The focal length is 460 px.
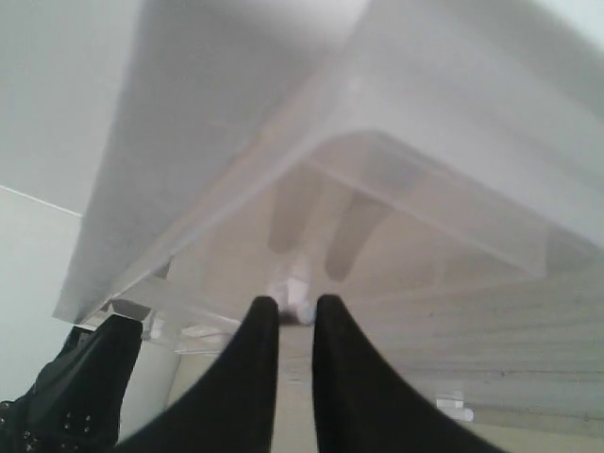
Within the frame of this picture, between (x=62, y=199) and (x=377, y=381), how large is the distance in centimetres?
88.8

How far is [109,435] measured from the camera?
29.9 centimetres

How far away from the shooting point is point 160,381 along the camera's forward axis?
2.924ft

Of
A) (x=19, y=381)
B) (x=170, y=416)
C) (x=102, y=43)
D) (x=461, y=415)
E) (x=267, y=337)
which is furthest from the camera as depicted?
(x=19, y=381)

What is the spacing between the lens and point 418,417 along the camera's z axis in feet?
0.222

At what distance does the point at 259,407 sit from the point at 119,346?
0.258m

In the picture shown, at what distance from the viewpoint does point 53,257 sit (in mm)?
887

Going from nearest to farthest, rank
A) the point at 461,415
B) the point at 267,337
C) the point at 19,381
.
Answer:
the point at 267,337 < the point at 461,415 < the point at 19,381

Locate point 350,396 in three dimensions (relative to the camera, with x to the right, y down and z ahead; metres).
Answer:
(0.008, 0.030, 0.074)

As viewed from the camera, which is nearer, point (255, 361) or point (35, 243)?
point (255, 361)

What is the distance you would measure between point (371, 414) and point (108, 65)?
1.576ft

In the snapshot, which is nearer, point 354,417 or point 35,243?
point 354,417

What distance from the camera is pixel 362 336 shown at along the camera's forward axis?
96 mm

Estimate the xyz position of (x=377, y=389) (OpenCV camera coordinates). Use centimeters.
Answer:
(1.2, 3.0, 7.6)

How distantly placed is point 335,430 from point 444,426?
0.020 meters

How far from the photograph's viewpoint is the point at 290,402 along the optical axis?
474 mm

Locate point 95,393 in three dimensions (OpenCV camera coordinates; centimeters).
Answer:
(-12.8, 11.6, 29.3)

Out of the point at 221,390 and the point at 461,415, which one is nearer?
the point at 221,390

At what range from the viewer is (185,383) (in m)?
0.824

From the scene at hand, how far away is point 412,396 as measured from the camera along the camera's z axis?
0.075 meters

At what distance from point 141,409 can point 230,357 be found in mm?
896

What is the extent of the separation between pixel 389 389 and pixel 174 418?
34 mm

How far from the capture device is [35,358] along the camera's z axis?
0.825 m
